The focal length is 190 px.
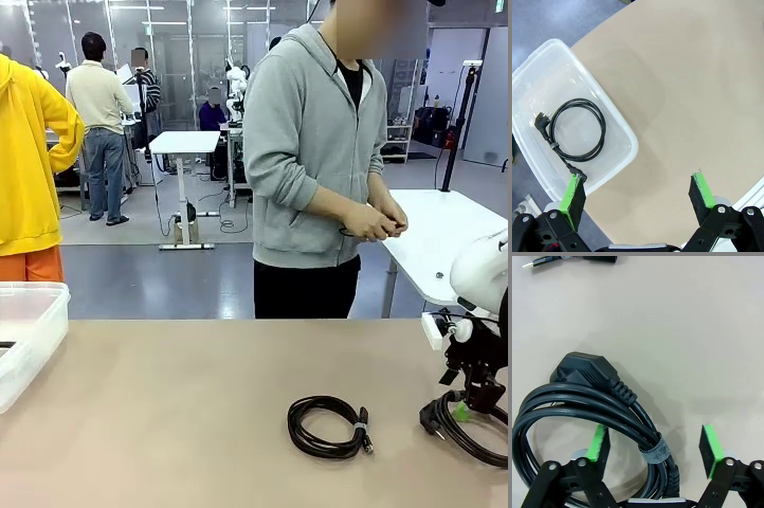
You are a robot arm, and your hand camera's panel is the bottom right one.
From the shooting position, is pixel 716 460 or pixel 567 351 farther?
pixel 567 351

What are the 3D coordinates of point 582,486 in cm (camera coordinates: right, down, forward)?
(-2.7, 5.0, 7.9)

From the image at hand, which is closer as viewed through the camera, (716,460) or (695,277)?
(716,460)

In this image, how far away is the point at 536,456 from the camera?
0.172 meters

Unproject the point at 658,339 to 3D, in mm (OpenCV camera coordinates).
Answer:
(17, -36, 157)

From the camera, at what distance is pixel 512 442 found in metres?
0.135

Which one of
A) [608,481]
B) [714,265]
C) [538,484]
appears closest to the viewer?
[538,484]

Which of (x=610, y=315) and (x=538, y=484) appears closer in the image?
(x=538, y=484)

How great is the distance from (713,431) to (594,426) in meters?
0.103

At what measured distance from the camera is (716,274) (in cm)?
14.9

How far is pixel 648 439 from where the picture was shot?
0.130 metres

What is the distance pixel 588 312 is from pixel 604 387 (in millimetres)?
74

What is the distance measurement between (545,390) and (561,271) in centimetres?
11.5

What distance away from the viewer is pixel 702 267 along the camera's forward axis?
0.149m

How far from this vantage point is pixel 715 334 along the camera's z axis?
0.156 meters

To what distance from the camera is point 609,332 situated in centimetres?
15.8

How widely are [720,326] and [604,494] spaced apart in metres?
0.157

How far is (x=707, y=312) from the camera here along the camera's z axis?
15.4 centimetres

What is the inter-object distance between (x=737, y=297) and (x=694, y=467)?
0.171m

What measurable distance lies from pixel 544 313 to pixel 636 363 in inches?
3.94

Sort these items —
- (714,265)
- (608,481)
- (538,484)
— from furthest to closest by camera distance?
(608,481), (714,265), (538,484)

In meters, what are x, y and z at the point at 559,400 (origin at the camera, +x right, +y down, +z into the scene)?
(-0.053, 0.012, 0.122)

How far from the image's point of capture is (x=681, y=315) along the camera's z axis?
155mm
